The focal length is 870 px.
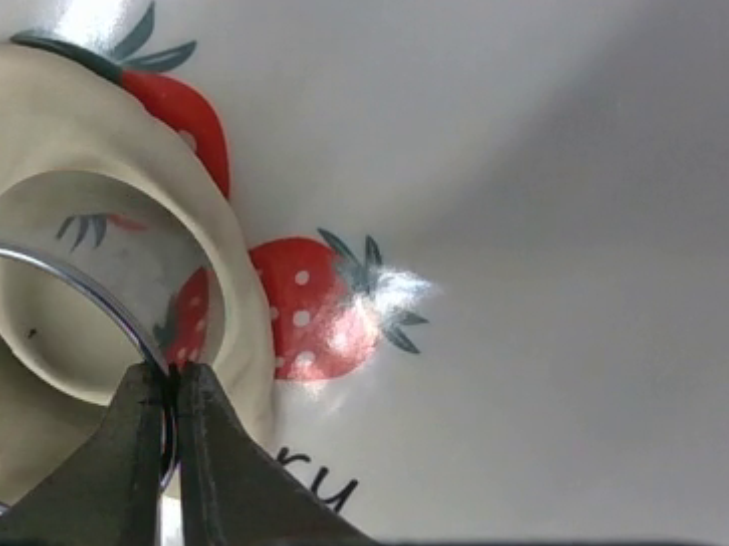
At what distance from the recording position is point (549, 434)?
179 mm

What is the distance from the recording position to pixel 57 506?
8.1cm

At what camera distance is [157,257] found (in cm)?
15.0

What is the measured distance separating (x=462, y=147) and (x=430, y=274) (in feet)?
0.082

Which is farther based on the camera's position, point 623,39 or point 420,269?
point 420,269

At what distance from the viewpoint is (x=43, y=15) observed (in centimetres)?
15.6

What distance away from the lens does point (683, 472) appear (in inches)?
6.99

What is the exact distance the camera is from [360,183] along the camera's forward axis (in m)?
0.162

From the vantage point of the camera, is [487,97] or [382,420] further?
[382,420]

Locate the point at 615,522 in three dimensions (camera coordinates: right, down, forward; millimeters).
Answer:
(48, 50, 185)

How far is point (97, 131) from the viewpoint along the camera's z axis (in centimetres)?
15.8

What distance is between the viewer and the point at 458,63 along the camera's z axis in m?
0.150

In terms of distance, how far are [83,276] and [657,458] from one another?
11.3cm

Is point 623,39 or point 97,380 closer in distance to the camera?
point 623,39

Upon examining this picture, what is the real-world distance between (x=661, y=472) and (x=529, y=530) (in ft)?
0.095

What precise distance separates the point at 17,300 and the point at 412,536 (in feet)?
0.328

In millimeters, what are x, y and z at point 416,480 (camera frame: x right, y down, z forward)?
(10, 44, 189)

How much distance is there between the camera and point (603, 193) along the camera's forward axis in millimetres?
156

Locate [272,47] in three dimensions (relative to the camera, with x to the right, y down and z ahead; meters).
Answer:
(-0.017, -0.040, 0.153)

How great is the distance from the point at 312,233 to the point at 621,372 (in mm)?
62

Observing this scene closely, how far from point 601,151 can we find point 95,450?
0.098 meters
